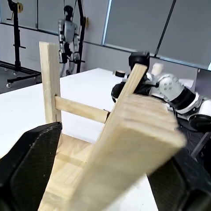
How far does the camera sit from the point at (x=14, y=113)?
42.2cm
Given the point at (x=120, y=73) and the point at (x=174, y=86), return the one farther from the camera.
The point at (x=120, y=73)
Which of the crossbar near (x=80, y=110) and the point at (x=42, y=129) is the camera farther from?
The crossbar near (x=80, y=110)
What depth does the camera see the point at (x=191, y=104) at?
38.7cm
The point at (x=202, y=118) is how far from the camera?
38.0cm
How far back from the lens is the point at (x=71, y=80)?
86.6cm
